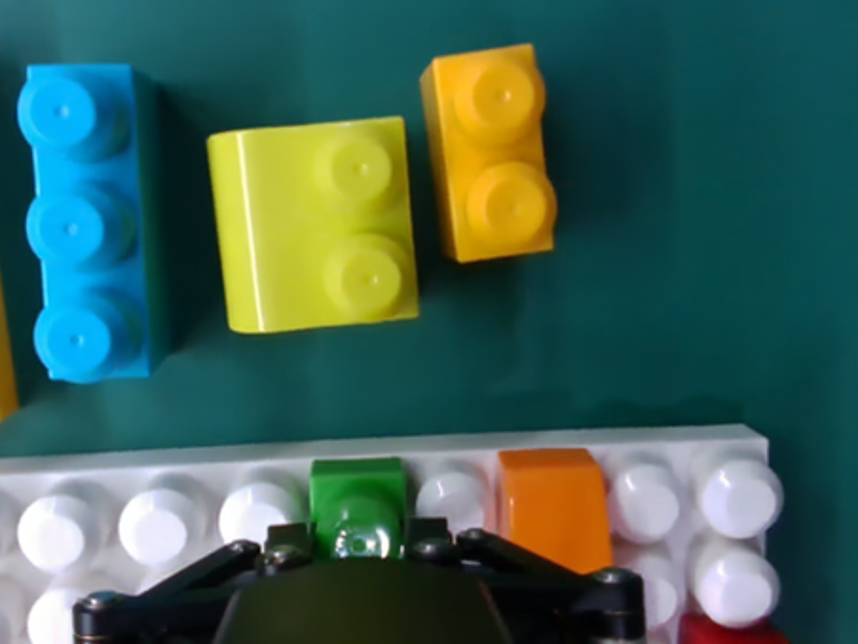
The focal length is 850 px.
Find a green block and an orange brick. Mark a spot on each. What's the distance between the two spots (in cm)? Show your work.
Green block: at (357, 485), depth ≈ 23.6 cm
Orange brick: at (553, 485), depth ≈ 27.7 cm
Offset across the image ≈ 6.3 cm
Depth offset = 27.7 − 23.6 = 4.1 cm
Total distance = √(offset across the image² + depth offset²) = √(6.3² + 4.1²) = 7.5 cm
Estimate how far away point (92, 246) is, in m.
0.246
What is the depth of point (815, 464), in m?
0.327
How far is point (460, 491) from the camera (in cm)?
28.5
